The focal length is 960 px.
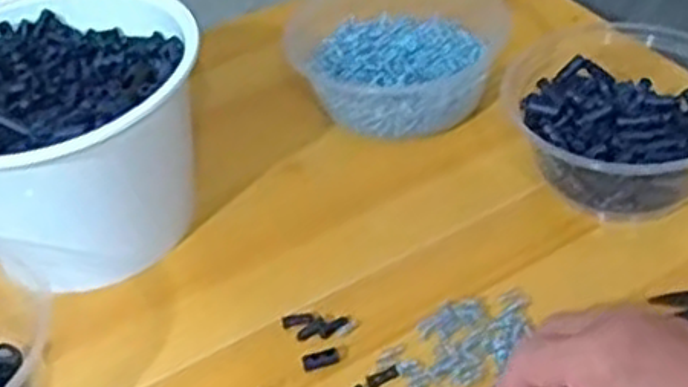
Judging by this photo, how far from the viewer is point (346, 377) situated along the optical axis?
0.46 meters

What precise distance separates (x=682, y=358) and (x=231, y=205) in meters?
0.28

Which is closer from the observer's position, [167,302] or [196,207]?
[167,302]

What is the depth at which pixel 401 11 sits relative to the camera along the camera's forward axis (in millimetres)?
634

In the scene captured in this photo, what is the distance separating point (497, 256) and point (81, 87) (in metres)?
0.25

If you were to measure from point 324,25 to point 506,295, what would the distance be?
244 millimetres

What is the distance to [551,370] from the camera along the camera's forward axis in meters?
0.40

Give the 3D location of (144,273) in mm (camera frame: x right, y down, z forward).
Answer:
(-109, 43, 535)

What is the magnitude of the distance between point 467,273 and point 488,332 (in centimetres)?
4.8

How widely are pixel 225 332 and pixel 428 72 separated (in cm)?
22.0

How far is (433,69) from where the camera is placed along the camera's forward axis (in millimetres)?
612

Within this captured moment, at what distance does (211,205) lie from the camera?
573mm

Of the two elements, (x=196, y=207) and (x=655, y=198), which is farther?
(x=196, y=207)

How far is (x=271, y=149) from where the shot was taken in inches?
23.71

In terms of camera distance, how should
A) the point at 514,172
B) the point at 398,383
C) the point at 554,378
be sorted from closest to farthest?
the point at 554,378 → the point at 398,383 → the point at 514,172

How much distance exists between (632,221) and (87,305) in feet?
0.97

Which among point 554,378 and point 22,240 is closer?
point 554,378

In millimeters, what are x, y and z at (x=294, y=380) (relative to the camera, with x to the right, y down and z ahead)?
(-23, 89, 466)

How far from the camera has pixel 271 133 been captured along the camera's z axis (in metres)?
0.61

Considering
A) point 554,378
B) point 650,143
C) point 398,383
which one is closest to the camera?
point 554,378

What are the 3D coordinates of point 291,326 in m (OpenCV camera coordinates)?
(-0.026, 0.067, 0.491)

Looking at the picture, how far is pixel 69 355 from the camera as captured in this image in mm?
495

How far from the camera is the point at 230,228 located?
0.55m
